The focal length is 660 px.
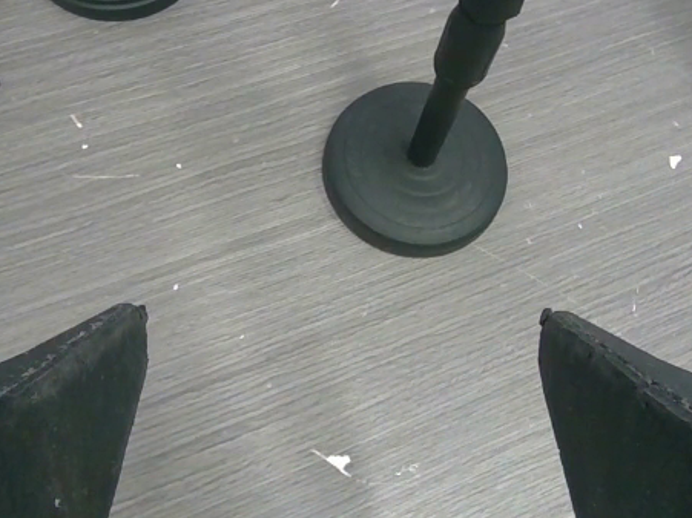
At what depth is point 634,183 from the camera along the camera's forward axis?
40.8cm

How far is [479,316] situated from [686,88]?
21.8 centimetres

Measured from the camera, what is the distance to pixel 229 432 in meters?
0.34

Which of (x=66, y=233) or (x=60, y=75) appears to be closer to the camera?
(x=66, y=233)

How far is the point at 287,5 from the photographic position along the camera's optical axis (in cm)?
42.4

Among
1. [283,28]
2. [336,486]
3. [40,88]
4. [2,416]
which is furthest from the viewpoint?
[283,28]

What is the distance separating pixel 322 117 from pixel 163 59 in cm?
10.5

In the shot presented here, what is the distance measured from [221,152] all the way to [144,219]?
5.9cm

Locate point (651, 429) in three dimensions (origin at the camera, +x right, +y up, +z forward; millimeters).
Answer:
(43, -24, 94)

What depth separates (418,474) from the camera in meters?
0.35

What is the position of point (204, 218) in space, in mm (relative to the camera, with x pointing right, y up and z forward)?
(-80, 23, 376)

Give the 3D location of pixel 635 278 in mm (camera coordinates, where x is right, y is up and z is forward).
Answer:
(171, -11, 389)

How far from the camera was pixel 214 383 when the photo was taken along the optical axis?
351mm

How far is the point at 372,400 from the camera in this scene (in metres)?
0.35

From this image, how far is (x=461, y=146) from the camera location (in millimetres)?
384

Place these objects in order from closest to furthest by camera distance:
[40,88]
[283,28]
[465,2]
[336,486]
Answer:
[465,2], [336,486], [40,88], [283,28]

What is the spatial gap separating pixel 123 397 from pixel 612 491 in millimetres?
93

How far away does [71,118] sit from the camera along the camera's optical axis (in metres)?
0.39

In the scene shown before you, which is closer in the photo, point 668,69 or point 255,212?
point 255,212

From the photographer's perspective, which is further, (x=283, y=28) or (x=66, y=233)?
(x=283, y=28)

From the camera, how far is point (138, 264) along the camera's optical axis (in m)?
0.37

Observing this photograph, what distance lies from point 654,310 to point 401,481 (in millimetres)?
178

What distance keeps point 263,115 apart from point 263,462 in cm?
19.9
